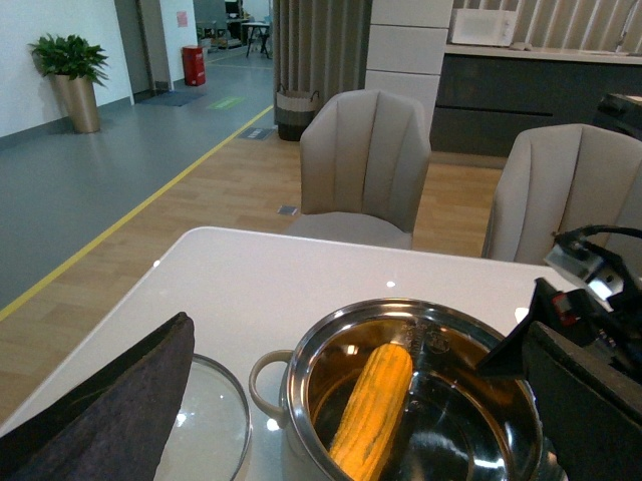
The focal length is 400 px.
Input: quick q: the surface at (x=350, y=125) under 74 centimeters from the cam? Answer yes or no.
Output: No.
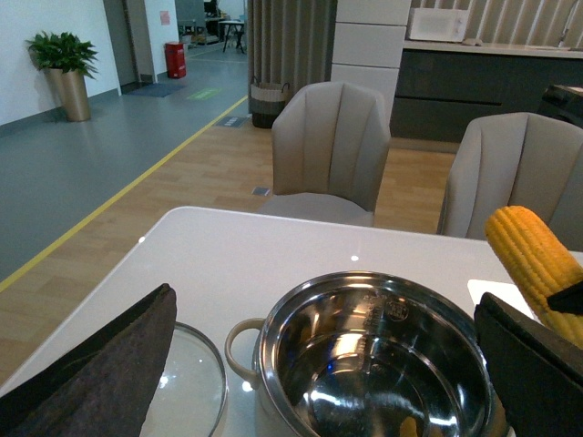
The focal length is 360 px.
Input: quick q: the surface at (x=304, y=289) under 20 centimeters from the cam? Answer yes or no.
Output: No.
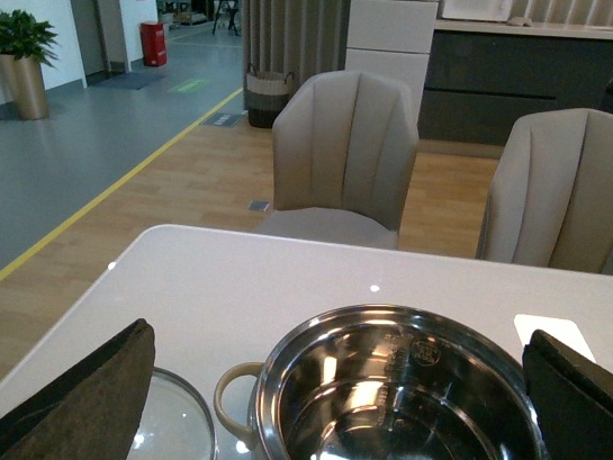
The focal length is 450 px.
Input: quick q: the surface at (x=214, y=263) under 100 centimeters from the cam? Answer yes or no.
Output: Yes.
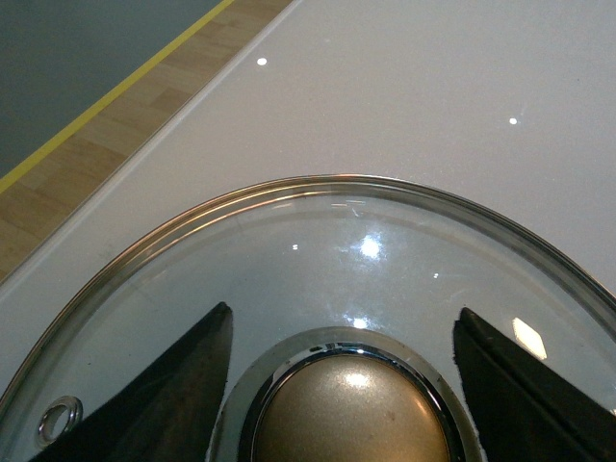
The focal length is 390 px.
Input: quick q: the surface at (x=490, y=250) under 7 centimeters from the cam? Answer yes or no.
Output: No.
